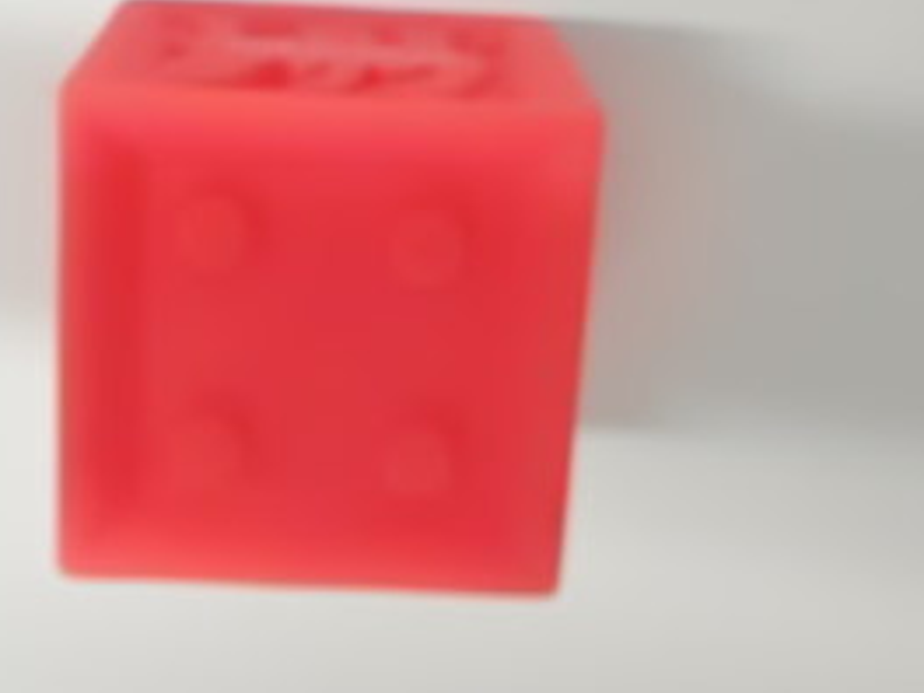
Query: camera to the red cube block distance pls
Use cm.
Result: 17.7
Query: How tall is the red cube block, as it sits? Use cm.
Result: 5.1
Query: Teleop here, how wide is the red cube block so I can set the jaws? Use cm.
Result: 5.3
